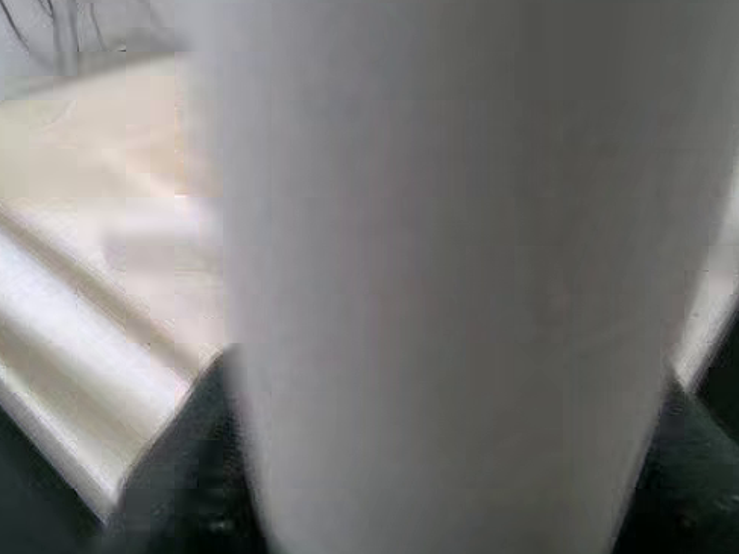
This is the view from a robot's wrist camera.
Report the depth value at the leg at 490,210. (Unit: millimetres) 45 mm
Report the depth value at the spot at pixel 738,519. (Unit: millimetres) 57 mm
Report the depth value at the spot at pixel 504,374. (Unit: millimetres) 53 mm
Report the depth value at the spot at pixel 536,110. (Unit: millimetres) 41 mm
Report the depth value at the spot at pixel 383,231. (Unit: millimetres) 46 mm
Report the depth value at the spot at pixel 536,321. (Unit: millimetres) 50 mm
